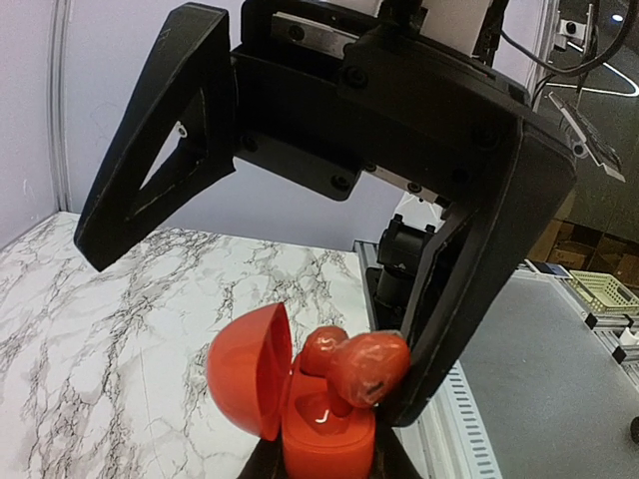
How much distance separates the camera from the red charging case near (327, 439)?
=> ~6.0 cm.
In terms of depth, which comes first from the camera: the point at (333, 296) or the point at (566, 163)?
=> The point at (566, 163).
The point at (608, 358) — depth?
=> ~45.6 cm.
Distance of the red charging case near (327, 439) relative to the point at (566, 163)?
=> ~8.3 cm.
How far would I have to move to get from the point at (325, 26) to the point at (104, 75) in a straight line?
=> ~72.4 cm.
